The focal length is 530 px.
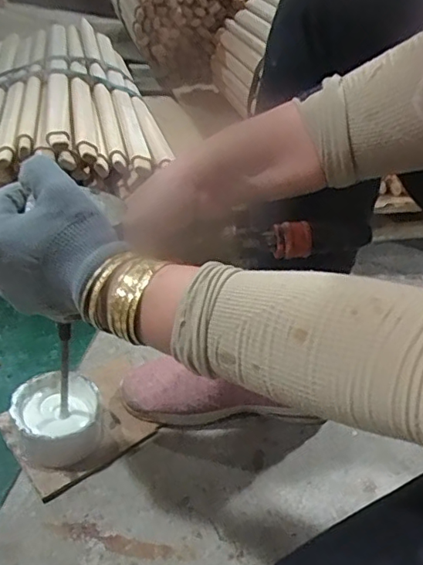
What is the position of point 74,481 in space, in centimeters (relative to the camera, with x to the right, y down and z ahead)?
(-13.4, 19.4, 51.6)

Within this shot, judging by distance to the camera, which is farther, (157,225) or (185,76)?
(185,76)

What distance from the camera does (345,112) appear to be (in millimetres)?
337

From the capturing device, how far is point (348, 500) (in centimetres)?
53.5

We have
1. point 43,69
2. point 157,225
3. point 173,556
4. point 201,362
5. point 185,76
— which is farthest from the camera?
point 185,76

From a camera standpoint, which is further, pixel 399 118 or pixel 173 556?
pixel 173 556

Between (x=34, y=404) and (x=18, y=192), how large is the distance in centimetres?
24.7

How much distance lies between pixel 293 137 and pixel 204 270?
118 mm

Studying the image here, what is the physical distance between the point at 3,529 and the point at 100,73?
2.101 ft

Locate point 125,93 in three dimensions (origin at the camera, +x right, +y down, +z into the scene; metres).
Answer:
(-0.128, -0.279, 0.780)

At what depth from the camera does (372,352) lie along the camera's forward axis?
23.1 centimetres

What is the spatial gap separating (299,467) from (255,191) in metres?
0.319

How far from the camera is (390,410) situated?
225 mm

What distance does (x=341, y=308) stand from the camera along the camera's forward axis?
0.249 metres

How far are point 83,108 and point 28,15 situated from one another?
1775 millimetres

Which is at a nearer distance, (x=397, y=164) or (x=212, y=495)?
(x=397, y=164)

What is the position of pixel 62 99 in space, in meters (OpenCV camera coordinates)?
(-0.195, -0.240, 0.689)

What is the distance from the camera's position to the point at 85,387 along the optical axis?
0.547 metres

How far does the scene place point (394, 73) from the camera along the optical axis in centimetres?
32.8

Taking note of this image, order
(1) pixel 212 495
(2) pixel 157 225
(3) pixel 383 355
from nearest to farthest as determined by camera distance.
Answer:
(3) pixel 383 355, (2) pixel 157 225, (1) pixel 212 495

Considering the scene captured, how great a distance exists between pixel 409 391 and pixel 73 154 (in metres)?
0.509

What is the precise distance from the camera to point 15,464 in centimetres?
52.0

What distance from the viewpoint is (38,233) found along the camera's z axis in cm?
32.3
